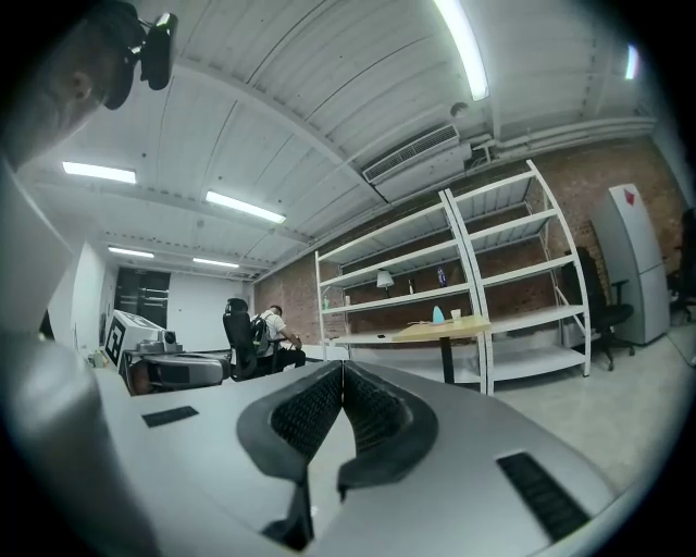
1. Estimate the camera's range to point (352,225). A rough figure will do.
295 centimetres.
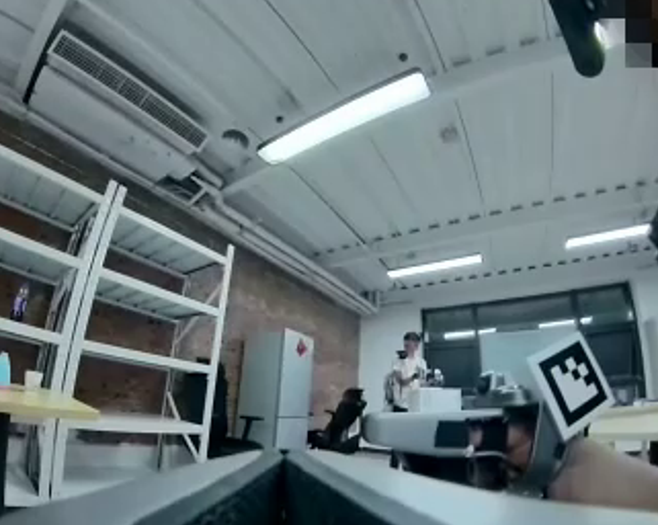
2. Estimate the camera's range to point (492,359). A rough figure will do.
439 centimetres.
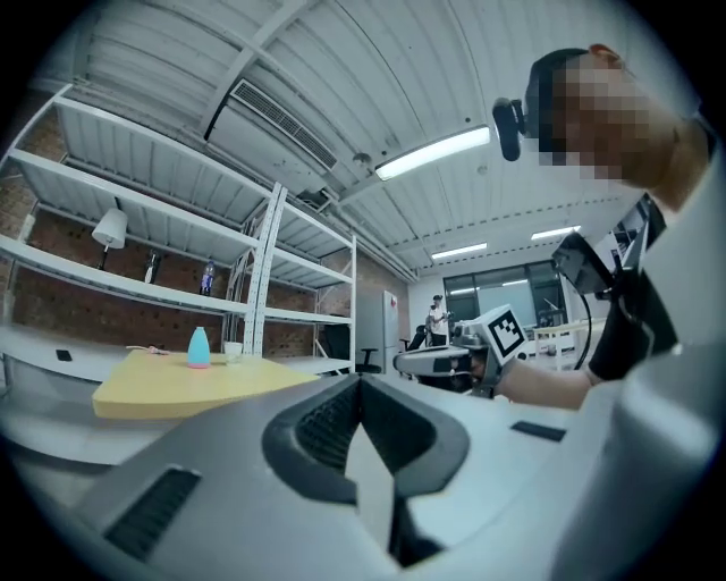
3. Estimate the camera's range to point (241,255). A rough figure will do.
113 centimetres.
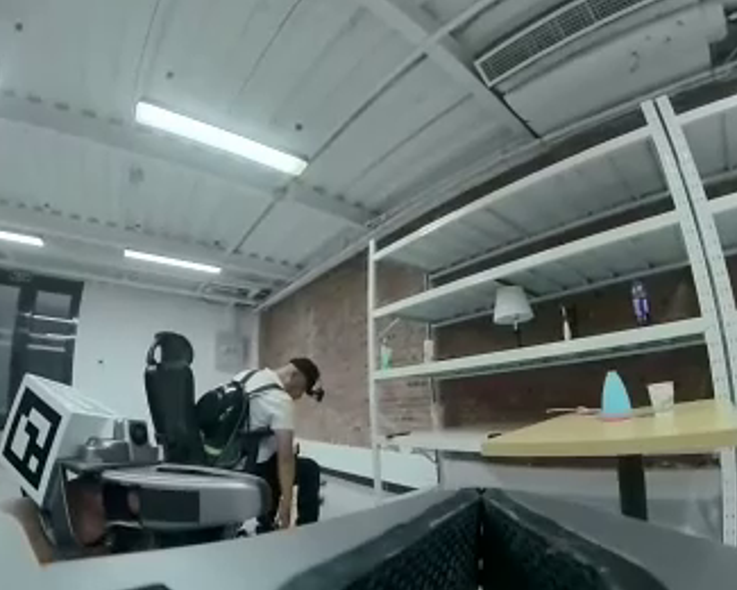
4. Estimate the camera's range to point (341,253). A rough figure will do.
407 centimetres.
